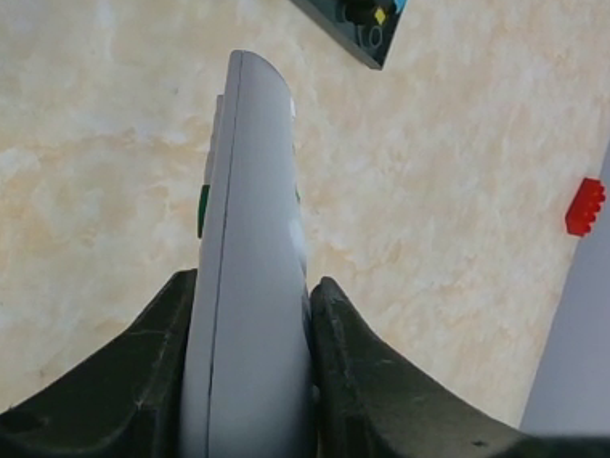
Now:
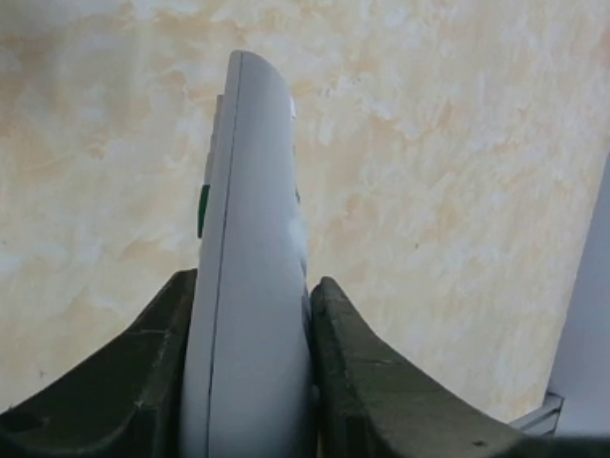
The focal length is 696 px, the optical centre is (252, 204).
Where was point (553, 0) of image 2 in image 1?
[503, 167]
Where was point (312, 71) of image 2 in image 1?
hidden
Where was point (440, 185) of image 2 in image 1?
[386, 315]
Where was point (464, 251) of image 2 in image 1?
hidden
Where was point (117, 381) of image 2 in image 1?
on the gripper
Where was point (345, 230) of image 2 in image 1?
hidden
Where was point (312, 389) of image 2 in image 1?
on the gripper
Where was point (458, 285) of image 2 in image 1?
hidden
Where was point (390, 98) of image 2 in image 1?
[345, 232]
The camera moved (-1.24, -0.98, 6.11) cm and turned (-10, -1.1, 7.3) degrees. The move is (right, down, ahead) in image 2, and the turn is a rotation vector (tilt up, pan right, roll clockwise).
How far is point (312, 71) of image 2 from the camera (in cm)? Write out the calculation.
Match in image 1: hidden, so can't triangulate
Estimated depth ≈ 34.6 cm
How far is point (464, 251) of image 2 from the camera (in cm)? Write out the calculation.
Match in image 1: hidden, so can't triangulate
Estimated depth ≈ 54.0 cm
